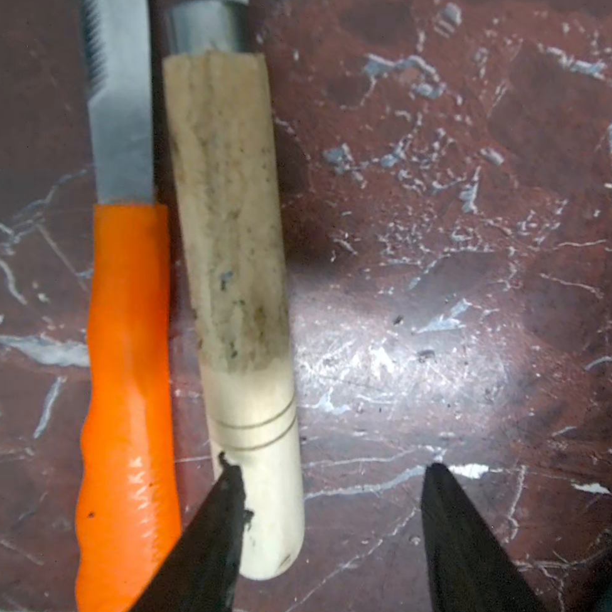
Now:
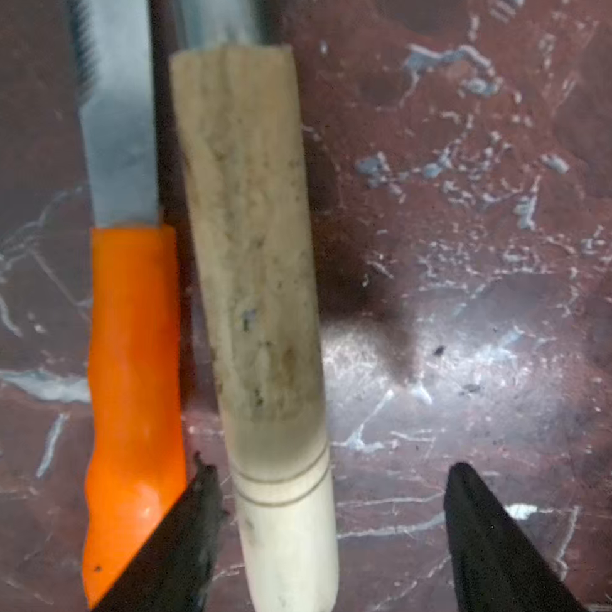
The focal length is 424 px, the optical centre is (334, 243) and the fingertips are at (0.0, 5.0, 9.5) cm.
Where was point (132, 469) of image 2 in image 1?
[125, 421]
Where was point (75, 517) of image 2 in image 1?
[68, 477]
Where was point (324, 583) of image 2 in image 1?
[291, 527]
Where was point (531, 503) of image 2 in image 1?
[483, 463]
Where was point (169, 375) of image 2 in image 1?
[160, 338]
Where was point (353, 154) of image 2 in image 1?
[321, 145]
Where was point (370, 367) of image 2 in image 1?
[338, 335]
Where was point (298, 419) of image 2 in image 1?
[268, 371]
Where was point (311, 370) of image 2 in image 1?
[279, 329]
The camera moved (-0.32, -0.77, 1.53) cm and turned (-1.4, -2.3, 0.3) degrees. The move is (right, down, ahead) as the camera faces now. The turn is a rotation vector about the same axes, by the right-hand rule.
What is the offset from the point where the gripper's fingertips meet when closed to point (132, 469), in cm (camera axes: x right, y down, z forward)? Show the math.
Same point in image 1: (125, 421)
Lens distortion: small
Corrected for the turn = (125, 421) rotated by (1.4, 2.3, -0.3) degrees = (149, 407)
Parallax in y = 407 − 469 = -62 px
Pixels from centre = 407 − 243 = 164 px
Depth = (focal length × move down − pixels from centre × move ahead) / parallax = (424 × (-0.77) − 164 × 1.53) / (-62) = (-326.48 − 250.92) / (-62) = -577.4 / (-62) = 9.3 cm
Right of the camera ≈ -4.4 cm
Down from the camera ≈ 4.7 cm
From the fingertips = (right, down, depth) − fingertips = (-4.4, 4.7, 9.3) − (0.0, 5.0, 9.5) = (-4.4, -0.3, -0.2) cm
Between the fingers? maybe
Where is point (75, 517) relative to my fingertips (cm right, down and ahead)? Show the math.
Same point in image 1: (68, 477)
Lens distortion: small
Corrected for the turn = (68, 477) rotated by (1.4, 2.3, -0.3) degrees = (95, 460)
Parallax in y = 460 − 517 = -57 px
Pixels from centre = 460 − 243 = 217 px
Depth = (focal length × move down − pixels from centre × move ahead) / parallax = (424 × (-0.77) − 217 × 1.53) / (-57) = (-326.48 − 332.01) / (-57) = -658.49 / (-57) = 11.6 cm
Right of the camera ≈ -7.2 cm
Down from the camera ≈ 7.1 cm
From the fingertips = (right, down, depth) − fingertips = (-7.2, 7.1, 11.6) − (0.0, 5.0, 9.5) = (-7.2, 2.1, 2.1) cm
Between the fingers? no
